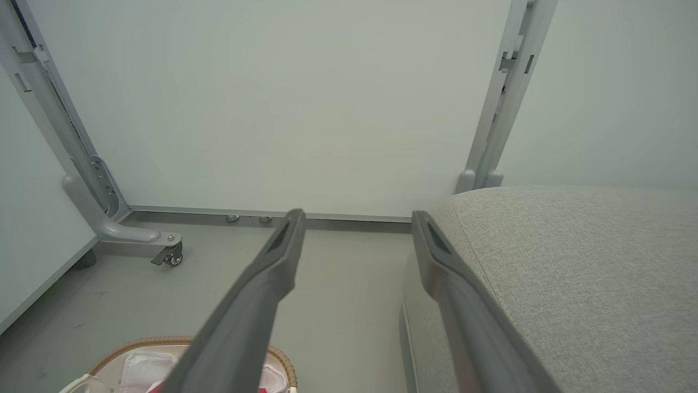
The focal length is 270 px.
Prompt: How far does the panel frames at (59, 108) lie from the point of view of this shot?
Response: About 583 millimetres

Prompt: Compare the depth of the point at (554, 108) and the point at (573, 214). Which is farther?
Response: The point at (554, 108)

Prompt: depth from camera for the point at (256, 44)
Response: About 536 millimetres

